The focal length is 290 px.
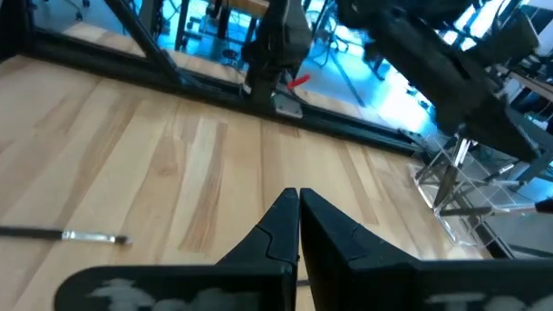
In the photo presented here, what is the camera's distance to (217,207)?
33.0cm

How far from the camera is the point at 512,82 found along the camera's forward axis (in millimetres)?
3179

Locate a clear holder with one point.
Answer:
(463,191)

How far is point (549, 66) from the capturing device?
300.7 centimetres

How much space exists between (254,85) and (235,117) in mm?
61

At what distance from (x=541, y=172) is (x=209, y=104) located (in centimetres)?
328.3

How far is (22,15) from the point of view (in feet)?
1.29

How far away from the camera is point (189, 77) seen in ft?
1.59

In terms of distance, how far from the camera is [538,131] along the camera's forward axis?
260.8 centimetres

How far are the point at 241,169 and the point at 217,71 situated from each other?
0.28 meters

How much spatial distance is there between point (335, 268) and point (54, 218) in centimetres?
28.5

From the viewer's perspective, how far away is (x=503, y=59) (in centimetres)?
29.3

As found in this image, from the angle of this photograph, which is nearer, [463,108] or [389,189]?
[463,108]

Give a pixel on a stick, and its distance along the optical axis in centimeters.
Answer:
(67, 235), 24.8 centimeters

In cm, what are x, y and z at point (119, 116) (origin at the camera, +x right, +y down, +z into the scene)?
(-21.1, -5.2, 39.3)

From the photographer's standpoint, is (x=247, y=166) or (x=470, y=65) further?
(x=247, y=166)

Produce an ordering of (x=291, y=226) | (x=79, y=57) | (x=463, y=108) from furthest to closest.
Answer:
(x=79, y=57), (x=463, y=108), (x=291, y=226)

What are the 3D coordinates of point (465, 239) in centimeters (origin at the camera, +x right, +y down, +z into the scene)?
(27.9, 12.5, 43.4)

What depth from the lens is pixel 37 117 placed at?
1.120ft
